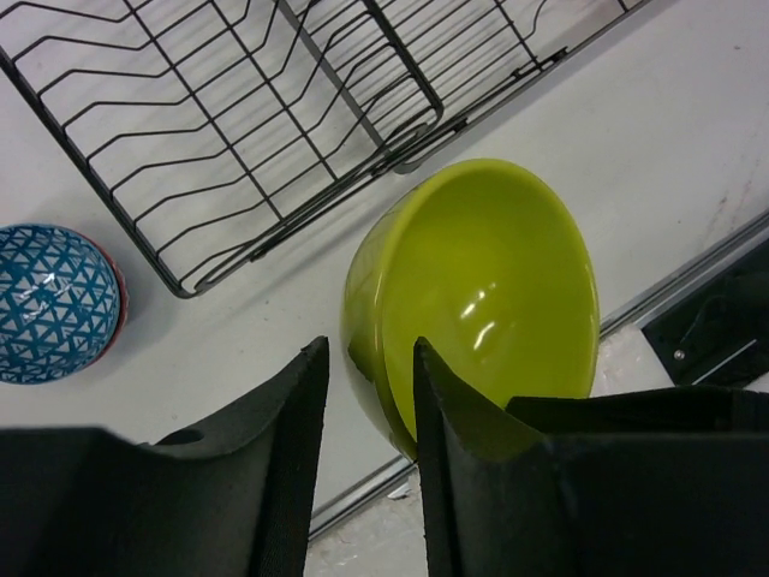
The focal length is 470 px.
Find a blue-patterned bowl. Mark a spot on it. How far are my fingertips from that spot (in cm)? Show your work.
Where the fingertips would meet: at (366, 370), depth ~ 14.8 cm
Blue-patterned bowl: at (54, 302), depth ~ 38.3 cm
Forward = object depth - fingertip depth = 38.3 - 14.8 = 23.5 cm
Right of the fingertips ~ -27.1 cm
Down from the fingertips ~ -1.6 cm
Distance = sqrt(forward**2 + right**2 + down**2) = sqrt(23.5**2 + (-27.1)**2 + (-1.6)**2) = 35.9 cm
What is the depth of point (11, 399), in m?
0.410
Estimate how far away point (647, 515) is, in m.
0.031
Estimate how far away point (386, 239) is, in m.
0.136
